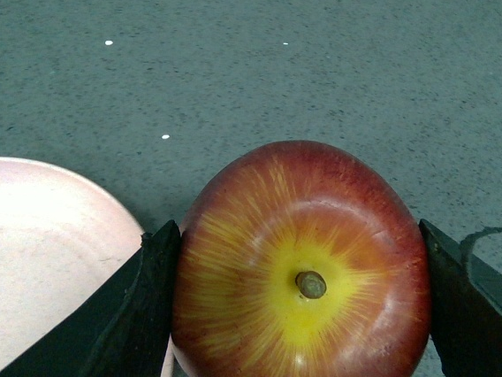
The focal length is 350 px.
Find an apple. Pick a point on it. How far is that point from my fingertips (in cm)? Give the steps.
Where the fingertips would meet: at (296, 234), depth ≈ 10.2 cm
Apple: at (301, 262), depth ≈ 8.3 cm
Forward = object depth - fingertip depth = 8.3 - 10.2 = -1.9 cm
Right of the fingertips ≈ -0.1 cm
Down from the fingertips ≈ 0.3 cm
Total distance = sqrt(forward^2 + right^2 + down^2) = sqrt((-1.9)^2 + (-0.1)^2 + 0.3^2) = 1.9 cm
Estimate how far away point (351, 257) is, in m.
0.083
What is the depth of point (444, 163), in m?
0.286
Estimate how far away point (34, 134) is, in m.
0.250
